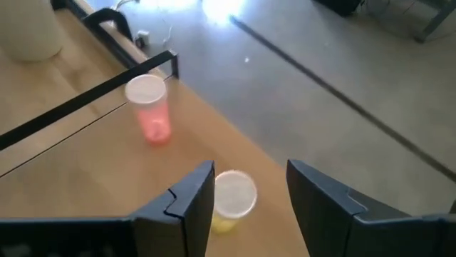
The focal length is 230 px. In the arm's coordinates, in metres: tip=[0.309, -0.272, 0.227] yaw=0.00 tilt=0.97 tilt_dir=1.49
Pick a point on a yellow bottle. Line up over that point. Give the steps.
Yellow bottle: at (231, 196)
Spot straight below the gripper: (246, 187)
Error right in the picture ≈ -0.008 m
Error up in the picture ≈ -0.006 m
Picture right, in the arm's axes = (cos(yaw), sin(yaw)) = (cos(0.00), sin(0.00)) = (1.000, 0.000)
Picture up, in the arm's axes = (-sin(yaw), cos(yaw)) = (0.000, 1.000)
Move = error right × picture right + error up × picture up = -0.008 × (1.000, 0.000) + (-0.006) × (0.000, 1.000) = (-0.008, -0.006) m
Target = tip + move = (0.309, -0.272) + (-0.008, -0.006) = (0.301, -0.278) m
Length of the move = √((-0.008)² + (-0.006)²) = 0.010 m
Already lined up (within 0.02 m)? 0.010 < 0.02, so yes
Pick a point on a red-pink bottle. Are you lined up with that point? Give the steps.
Red-pink bottle: at (151, 107)
Spot straight below the gripper: (246, 187)
Error right in the picture ≈ -0.063 m
Error up in the picture ≈ 0.053 m
Picture right, in the arm's axes = (cos(yaw), sin(yaw)) = (cos(0.00), sin(0.00)) = (1.000, 0.000)
Picture up, in the arm's axes = (-sin(yaw), cos(yaw)) = (0.000, 1.000)
Move = error right × picture right + error up × picture up = -0.063 × (1.000, 0.000) + 0.053 × (0.000, 1.000) = (-0.063, 0.053) m
Target = tip + move = (0.309, -0.272) + (-0.063, 0.053) = (0.246, -0.219) m
Length of the move = √((-0.063)² + 0.053²) = 0.082 m
Lined up (within 0.02 m)? 0.082 ≥ 0.02, so no
